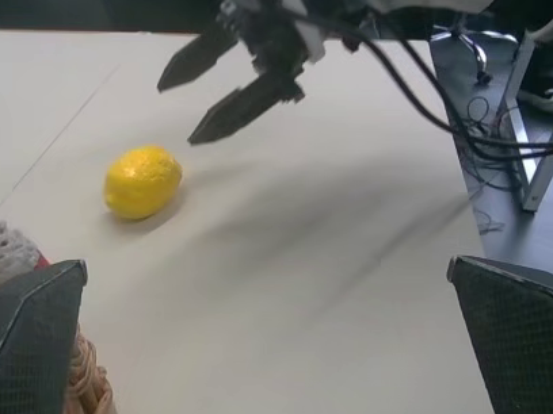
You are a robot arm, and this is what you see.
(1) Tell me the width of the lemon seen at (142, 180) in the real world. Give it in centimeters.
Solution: 6.4 cm
